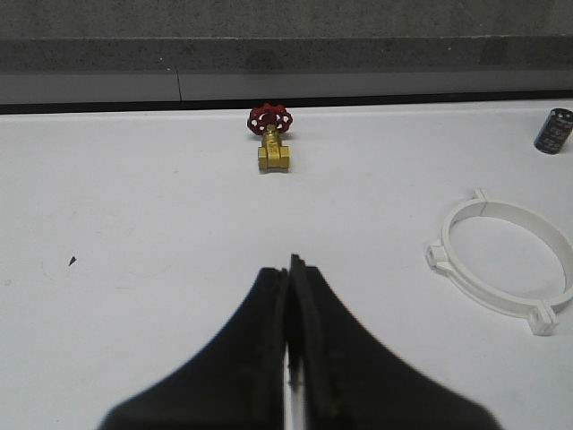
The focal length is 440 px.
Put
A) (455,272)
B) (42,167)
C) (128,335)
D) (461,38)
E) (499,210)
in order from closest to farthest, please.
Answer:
1. (128,335)
2. (455,272)
3. (499,210)
4. (42,167)
5. (461,38)

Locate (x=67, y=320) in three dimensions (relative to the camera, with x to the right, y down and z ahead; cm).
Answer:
(-17.4, 9.9, 35.1)

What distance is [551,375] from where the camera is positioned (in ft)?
1.088

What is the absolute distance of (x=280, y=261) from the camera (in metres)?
0.400

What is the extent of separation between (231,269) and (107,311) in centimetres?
10.5

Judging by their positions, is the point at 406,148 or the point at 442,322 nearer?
the point at 442,322

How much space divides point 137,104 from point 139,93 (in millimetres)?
20

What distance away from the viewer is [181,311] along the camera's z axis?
36.0 cm

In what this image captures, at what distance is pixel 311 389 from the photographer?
0.070m

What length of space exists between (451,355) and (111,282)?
283 millimetres

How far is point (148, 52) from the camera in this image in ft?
1.630

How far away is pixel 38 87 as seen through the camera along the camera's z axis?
1.710 ft

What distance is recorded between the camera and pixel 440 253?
0.395 metres

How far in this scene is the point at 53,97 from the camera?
0.535m

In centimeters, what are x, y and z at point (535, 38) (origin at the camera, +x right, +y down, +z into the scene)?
(30.0, -18.8, 53.4)

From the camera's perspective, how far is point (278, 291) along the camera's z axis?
0.107 metres

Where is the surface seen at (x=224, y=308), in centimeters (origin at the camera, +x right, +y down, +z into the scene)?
(-5.2, 9.4, 36.3)

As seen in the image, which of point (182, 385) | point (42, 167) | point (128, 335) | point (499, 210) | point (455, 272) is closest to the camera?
point (182, 385)

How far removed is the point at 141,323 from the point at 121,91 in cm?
30.7

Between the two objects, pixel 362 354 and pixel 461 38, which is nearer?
pixel 362 354

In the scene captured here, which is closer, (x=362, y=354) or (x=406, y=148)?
(x=362, y=354)

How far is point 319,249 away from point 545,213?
0.771 ft

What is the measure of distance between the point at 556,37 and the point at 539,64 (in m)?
0.039
